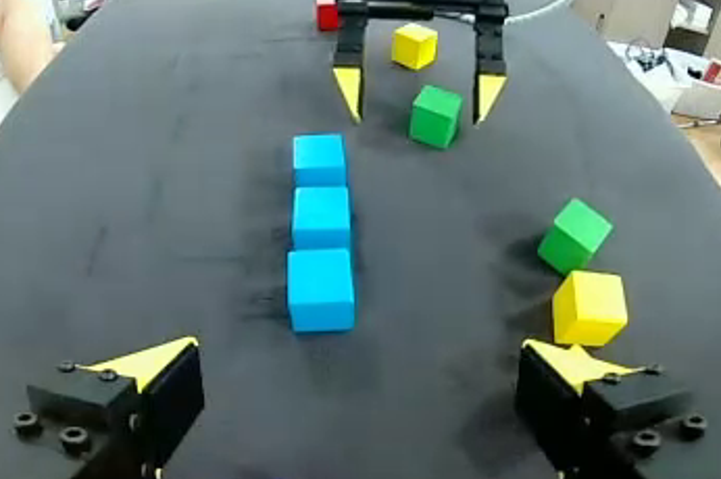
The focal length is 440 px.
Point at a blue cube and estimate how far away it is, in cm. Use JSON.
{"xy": [321, 290], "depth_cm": 19.8}
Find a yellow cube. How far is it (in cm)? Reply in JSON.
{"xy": [590, 313], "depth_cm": 18.8}
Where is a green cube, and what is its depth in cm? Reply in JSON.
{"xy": [580, 228], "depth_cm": 22.6}
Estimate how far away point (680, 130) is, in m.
0.353
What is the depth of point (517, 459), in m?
0.166
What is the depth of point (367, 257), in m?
0.247
